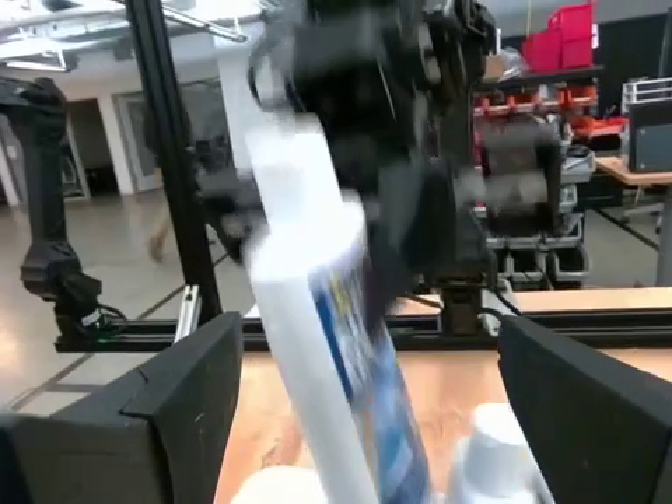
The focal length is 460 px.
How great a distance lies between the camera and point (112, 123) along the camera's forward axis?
4771 millimetres

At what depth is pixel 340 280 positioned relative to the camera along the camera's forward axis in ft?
0.40

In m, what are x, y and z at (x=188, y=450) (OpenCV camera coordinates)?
(-0.024, 0.032, 0.073)

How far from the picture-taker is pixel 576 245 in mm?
2136

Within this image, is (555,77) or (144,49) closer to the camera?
(144,49)

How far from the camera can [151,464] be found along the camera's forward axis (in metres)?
0.06

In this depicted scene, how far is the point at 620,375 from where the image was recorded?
73 millimetres

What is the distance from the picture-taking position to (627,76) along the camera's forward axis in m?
4.38

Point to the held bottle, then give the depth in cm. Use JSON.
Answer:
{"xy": [329, 336], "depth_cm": 11.6}

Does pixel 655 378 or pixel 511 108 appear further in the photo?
pixel 511 108

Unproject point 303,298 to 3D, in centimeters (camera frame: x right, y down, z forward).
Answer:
(-0.8, 1.1, 11.1)

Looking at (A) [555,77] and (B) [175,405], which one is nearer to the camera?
(B) [175,405]

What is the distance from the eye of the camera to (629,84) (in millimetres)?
4334

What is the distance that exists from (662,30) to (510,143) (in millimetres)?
5361

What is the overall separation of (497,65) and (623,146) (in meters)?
0.70

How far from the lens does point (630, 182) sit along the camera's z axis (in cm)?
192.8

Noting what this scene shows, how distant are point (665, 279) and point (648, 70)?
304.4 centimetres

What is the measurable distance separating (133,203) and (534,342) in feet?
18.31
